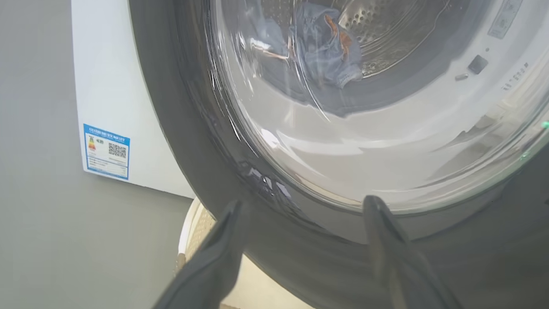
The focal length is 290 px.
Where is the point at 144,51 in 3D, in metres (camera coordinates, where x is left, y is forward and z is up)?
(0.144, 0.349, 0.115)

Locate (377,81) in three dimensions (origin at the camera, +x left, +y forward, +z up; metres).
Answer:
(-0.165, 0.446, 0.117)

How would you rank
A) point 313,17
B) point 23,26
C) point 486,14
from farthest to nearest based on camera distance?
point 23,26, point 313,17, point 486,14

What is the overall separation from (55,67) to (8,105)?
6.40 inches

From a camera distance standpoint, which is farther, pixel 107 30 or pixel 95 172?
pixel 95 172

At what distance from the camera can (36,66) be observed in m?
0.725

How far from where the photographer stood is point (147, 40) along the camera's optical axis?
0.347 m

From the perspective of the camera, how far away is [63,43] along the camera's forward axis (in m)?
0.812

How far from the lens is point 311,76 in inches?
18.58

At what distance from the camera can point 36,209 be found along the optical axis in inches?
19.69

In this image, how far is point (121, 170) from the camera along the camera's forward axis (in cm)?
54.9

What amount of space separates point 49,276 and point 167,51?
1.206 feet

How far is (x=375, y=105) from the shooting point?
452 mm

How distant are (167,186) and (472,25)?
0.567 metres

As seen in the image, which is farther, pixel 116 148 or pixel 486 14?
pixel 116 148

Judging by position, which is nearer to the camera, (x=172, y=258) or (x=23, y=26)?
(x=172, y=258)

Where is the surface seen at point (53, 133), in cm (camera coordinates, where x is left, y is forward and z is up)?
(43.2, 61.5, 3.9)

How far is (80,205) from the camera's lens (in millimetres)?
531

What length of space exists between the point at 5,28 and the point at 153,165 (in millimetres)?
604

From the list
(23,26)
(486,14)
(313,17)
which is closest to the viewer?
(486,14)

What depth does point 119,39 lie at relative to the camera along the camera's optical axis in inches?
15.33

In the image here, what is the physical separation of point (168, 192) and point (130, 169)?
0.298 ft

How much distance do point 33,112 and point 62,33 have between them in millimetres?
322
